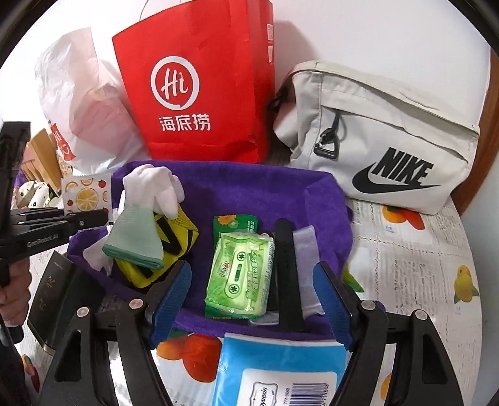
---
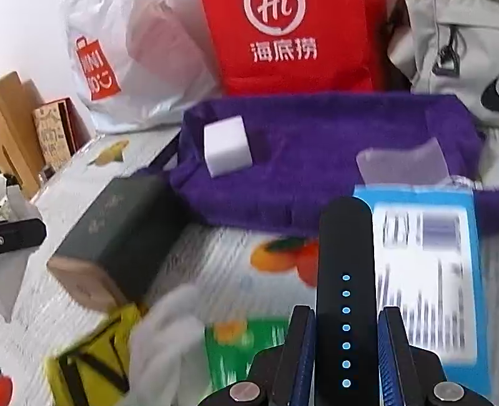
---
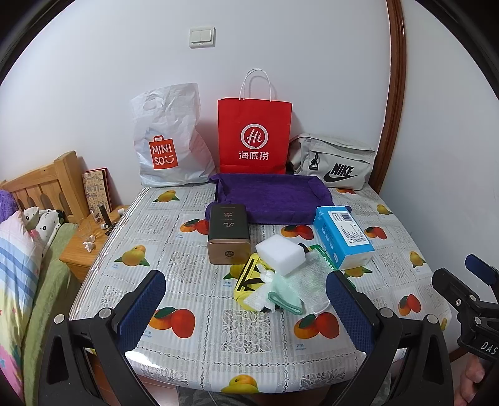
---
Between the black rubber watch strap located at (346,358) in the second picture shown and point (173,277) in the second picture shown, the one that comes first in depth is the black rubber watch strap located at (346,358) in the second picture shown.
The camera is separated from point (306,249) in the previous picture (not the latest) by 32.2 cm.
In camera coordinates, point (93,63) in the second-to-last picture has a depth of 51.9 cm.
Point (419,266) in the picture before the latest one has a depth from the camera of 20.6 cm.
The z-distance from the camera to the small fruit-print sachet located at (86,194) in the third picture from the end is 16.7 cm.
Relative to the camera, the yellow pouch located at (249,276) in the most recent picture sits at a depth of 33.5 cm.
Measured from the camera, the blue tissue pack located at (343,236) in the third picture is 36.9 cm away.
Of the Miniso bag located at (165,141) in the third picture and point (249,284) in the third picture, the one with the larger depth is the Miniso bag located at (165,141) in the third picture.
